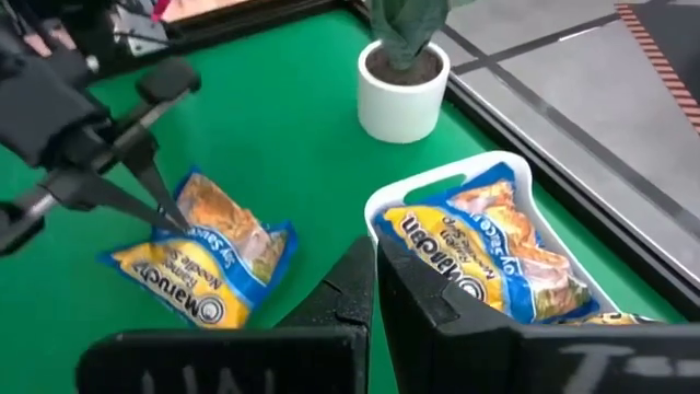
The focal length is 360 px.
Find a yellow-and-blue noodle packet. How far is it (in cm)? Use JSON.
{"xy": [212, 269], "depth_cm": 27.3}
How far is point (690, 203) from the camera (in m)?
1.376
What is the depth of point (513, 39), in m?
2.092
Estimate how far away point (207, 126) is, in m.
0.429
